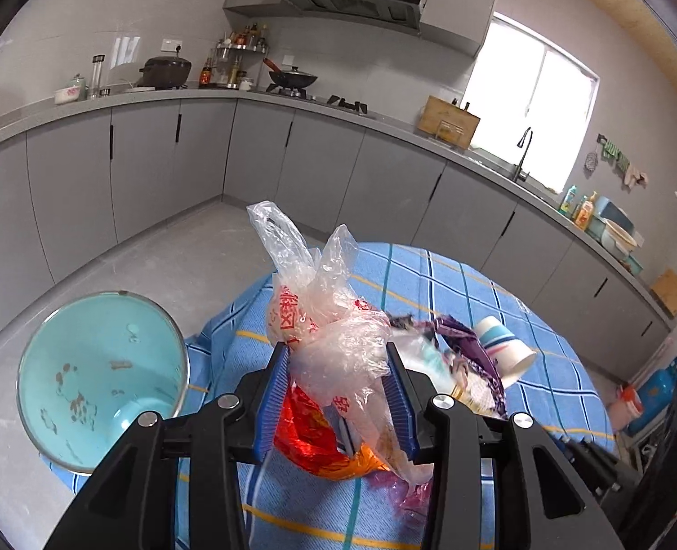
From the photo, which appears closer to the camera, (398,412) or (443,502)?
(443,502)

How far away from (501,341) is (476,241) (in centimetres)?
119.4

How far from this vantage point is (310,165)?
1440 millimetres

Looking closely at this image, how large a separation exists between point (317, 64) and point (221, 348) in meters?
2.034

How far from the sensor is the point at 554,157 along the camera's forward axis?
1407mm

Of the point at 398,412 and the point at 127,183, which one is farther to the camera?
the point at 127,183

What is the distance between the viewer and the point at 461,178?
3.996 feet

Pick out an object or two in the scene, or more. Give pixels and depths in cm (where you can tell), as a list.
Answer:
- turquoise bin (95, 377)
- blue checked tablecloth (446, 282): 46.9 cm
- clear plastic bag (333, 336)

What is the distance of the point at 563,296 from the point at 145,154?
7.793 ft

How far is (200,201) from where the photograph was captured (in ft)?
5.033

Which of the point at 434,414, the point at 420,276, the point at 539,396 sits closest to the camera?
the point at 434,414

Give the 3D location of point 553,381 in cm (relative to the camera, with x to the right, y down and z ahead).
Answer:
(35.6, 17.2, 33.0)

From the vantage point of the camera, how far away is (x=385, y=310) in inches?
14.39

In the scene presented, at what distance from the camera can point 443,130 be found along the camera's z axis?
1510mm

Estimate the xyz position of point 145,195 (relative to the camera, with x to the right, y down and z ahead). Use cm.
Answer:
(-93.9, -39.7, 107.7)

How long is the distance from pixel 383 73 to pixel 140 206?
5.548 feet

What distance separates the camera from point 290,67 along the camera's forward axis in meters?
1.464

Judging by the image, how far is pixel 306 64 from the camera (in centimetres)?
160.1
